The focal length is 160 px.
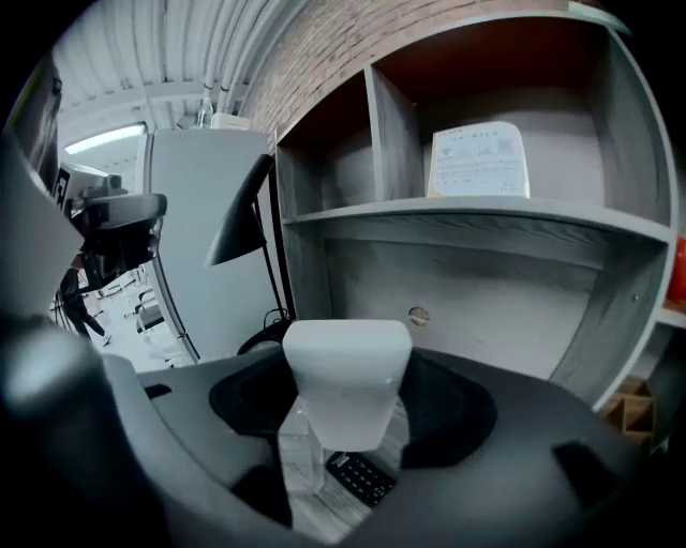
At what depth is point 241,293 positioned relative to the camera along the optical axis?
0.65 m

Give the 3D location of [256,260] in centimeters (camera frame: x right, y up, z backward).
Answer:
(-41.8, 4.1, -67.4)

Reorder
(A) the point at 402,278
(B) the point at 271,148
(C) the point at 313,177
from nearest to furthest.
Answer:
(A) the point at 402,278 → (C) the point at 313,177 → (B) the point at 271,148

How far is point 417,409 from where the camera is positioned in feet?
0.20

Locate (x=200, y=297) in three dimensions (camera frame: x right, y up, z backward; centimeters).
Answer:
(-60.8, -11.4, -52.2)

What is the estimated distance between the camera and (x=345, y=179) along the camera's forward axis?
1.289ft

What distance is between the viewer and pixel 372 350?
68 millimetres

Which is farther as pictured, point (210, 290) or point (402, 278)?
point (210, 290)

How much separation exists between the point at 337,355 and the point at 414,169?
0.28 meters

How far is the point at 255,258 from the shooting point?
67.0 centimetres

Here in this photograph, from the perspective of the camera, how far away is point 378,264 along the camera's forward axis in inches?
15.22

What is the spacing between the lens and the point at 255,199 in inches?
13.62

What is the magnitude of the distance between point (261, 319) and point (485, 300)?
2.816 ft

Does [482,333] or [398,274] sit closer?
[482,333]

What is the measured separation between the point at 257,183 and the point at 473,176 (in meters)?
0.43

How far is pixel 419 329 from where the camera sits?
1.111 ft

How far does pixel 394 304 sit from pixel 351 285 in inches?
5.90
